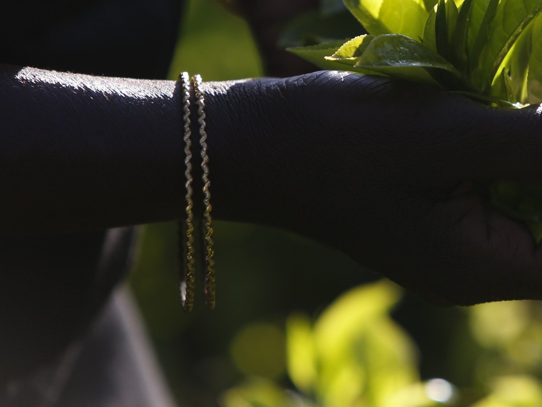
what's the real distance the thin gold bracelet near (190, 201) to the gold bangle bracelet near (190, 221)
1.0 centimeters
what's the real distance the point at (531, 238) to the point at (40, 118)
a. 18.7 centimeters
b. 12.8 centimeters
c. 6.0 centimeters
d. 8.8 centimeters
b.
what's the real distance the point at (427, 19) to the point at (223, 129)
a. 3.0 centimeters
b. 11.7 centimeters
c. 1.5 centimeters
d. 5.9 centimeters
d.
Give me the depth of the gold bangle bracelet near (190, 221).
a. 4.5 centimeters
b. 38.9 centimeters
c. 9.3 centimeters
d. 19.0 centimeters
b.
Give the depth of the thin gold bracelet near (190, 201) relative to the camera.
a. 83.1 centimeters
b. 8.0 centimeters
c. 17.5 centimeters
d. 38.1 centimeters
d.
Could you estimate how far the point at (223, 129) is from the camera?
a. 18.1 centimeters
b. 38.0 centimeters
b.
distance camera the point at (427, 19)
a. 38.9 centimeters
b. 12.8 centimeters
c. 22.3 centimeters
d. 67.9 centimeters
a.
